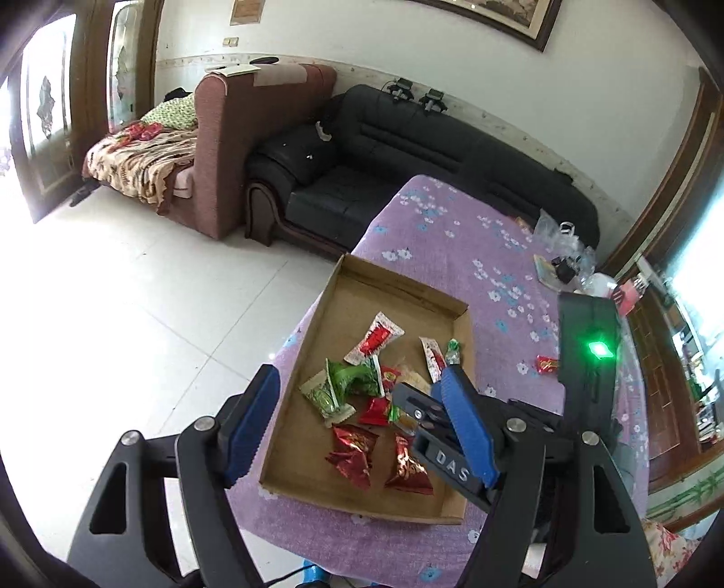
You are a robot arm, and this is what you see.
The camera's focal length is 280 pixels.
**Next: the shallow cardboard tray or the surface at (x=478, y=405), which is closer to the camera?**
In the depth comparison of the shallow cardboard tray and the surface at (x=478, y=405), the closer one is the surface at (x=478, y=405).

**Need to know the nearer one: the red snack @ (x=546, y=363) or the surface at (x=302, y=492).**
Between the red snack @ (x=546, y=363) and the surface at (x=302, y=492), the one more in the foreground is the surface at (x=302, y=492).

